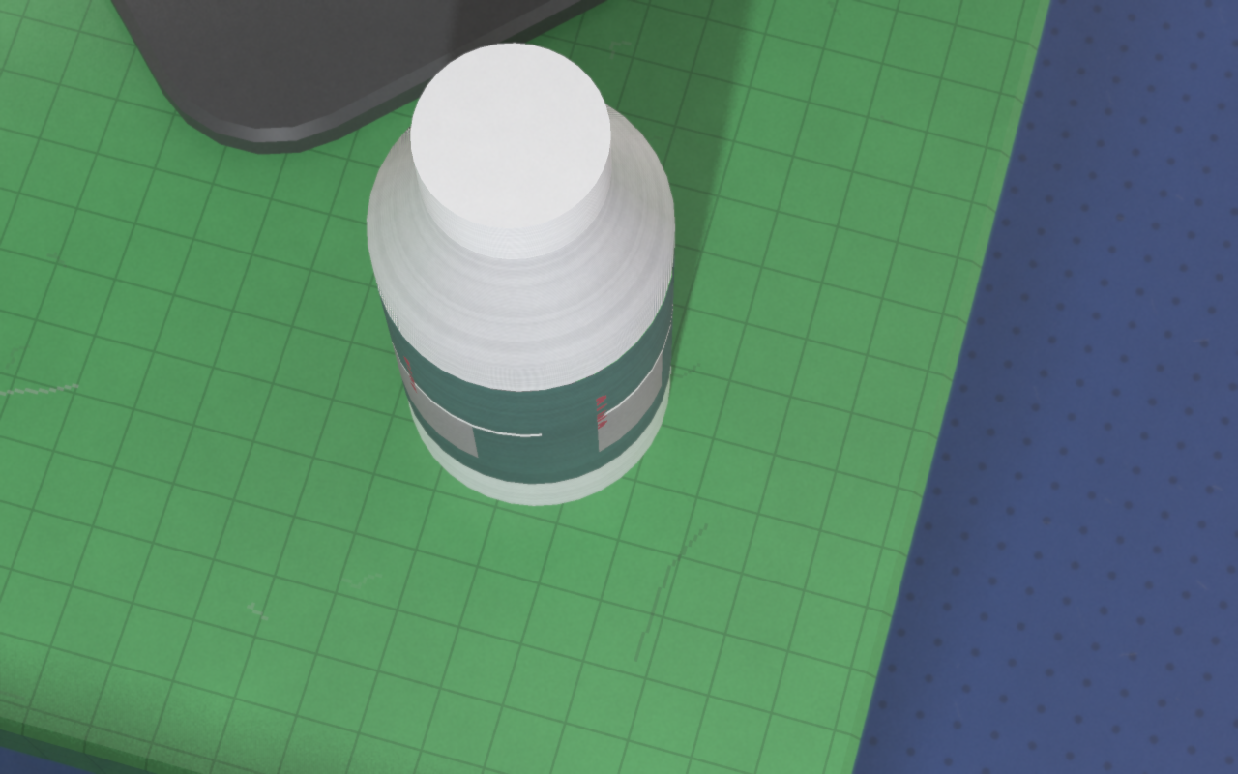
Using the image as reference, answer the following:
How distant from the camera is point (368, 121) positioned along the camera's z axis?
538 millimetres

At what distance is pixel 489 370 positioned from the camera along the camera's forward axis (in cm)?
44.2

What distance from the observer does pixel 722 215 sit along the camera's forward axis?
535 millimetres

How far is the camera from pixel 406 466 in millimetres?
520

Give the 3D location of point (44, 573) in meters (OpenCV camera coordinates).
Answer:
(-0.107, 0.035, 0.514)

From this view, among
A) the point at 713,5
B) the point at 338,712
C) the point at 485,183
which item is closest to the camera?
the point at 485,183

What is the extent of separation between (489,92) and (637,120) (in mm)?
128

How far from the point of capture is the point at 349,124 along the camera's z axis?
535 millimetres

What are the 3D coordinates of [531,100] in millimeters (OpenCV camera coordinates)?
(-13, -43, 415)

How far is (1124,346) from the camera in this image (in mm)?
1269

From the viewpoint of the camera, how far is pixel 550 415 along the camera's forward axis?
0.465 meters

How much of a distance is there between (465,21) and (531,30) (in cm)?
1.3

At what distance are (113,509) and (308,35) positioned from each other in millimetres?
99

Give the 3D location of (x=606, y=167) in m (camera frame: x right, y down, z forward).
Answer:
(-0.002, -0.033, 0.415)

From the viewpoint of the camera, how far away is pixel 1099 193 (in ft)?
4.240

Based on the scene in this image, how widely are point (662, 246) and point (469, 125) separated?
0.044 m

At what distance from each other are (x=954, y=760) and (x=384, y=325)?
73.0 centimetres

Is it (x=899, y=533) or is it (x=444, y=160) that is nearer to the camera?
(x=444, y=160)

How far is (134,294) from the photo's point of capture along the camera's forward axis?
531 millimetres

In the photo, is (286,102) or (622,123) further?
(286,102)

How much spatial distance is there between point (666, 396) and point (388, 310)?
0.081m

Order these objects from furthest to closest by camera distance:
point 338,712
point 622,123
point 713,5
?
point 713,5 > point 338,712 > point 622,123

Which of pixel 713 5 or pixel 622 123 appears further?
pixel 713 5
